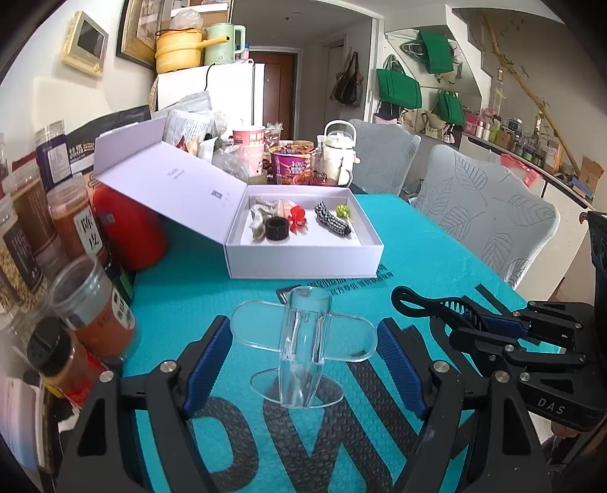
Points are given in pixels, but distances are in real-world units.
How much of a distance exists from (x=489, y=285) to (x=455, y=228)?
0.27 meters

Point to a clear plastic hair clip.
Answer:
[304,341]

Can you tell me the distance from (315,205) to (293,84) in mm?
3853

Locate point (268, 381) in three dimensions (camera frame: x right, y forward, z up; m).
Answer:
(-0.034, 0.210, -0.127)

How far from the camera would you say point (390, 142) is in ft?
2.71

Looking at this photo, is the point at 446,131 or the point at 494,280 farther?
the point at 446,131

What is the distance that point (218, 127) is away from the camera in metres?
0.68

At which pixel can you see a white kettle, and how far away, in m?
[339,152], 0.612 m

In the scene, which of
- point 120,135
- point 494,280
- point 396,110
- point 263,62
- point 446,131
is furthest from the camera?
point 263,62

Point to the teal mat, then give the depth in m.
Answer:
[436,257], 0.395 m

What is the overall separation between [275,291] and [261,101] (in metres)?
1.02

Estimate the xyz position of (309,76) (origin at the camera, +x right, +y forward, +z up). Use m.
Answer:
(0.118, 2.793, 2.773)

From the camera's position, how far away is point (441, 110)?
1.74 meters

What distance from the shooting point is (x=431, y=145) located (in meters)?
1.88

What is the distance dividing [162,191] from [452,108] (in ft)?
8.71

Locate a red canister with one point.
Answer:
(128, 231)

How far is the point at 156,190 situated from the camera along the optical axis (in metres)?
0.28

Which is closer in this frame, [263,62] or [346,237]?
[346,237]

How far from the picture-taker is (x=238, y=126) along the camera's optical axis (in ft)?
2.45

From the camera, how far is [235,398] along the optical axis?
191 millimetres

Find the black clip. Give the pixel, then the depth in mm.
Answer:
(417, 299), 137 mm

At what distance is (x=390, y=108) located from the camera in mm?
1654

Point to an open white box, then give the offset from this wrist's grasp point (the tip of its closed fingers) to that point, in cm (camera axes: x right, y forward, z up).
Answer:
[304,261], offset (0.3, 19.0, 2.7)
